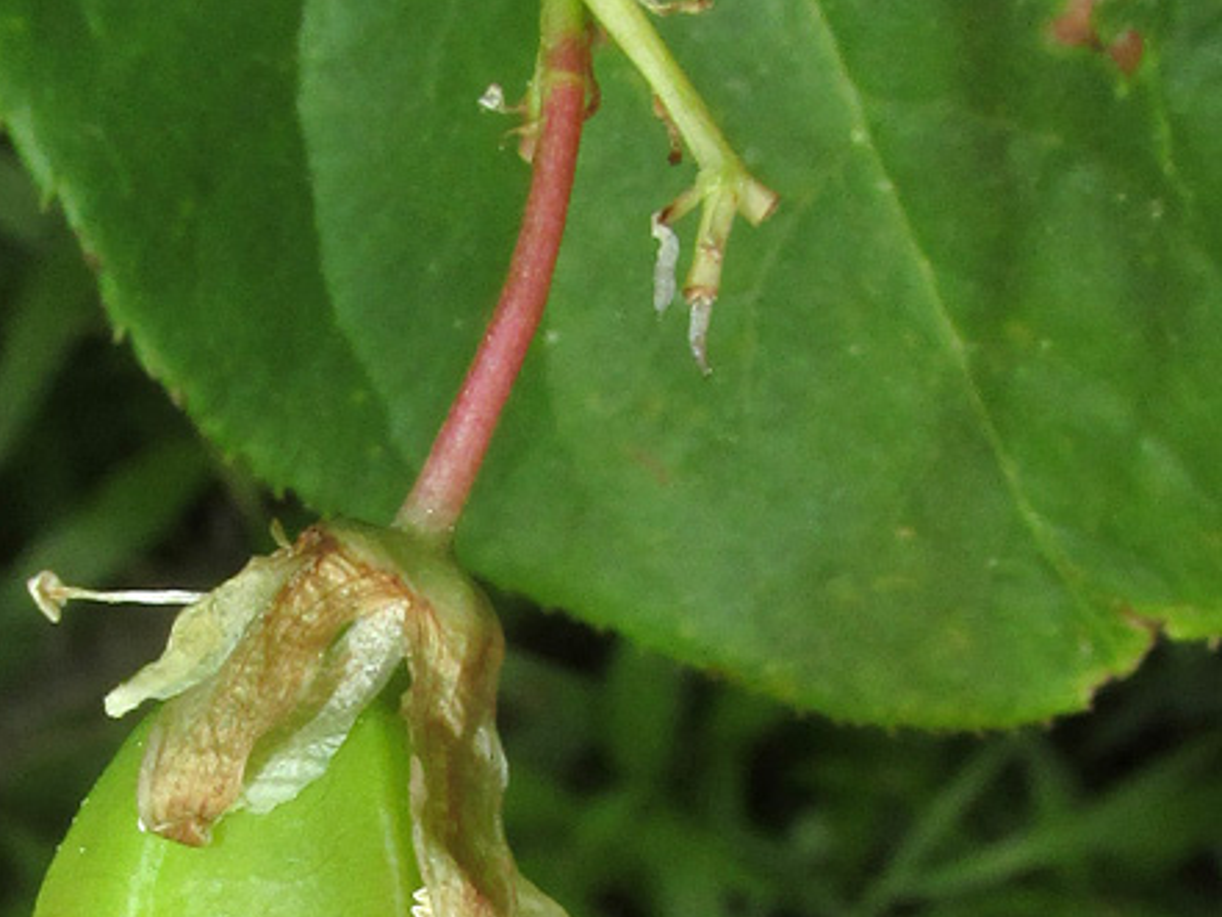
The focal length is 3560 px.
Query: I'd like the distance from the camera to the reddish stem near [514, 297].
Result: Around 5.4 inches.
Query: Would the surface at [1212, 198] be farther from the viewpoint than the inflated fruit capsule near [286, 915]?
Result: yes
Query: If you measured straight from the inflated fruit capsule near [286, 915] to the reddish stem near [514, 297] with a ruler, what would you get?
Result: About 1.0 inches, straight-line.
Query: Can you measure the surface at [937, 270] to the surface at [281, 887]?
Result: Approximately 2.0 inches.
Query: What's the z-distance of the surface at [464, 818] from the camera?
Result: I'd estimate 5.4 inches.
Query: What depth would a depth sensor at the camera report for the surface at [281, 887]?
Result: Roughly 5.4 inches from the viewpoint.
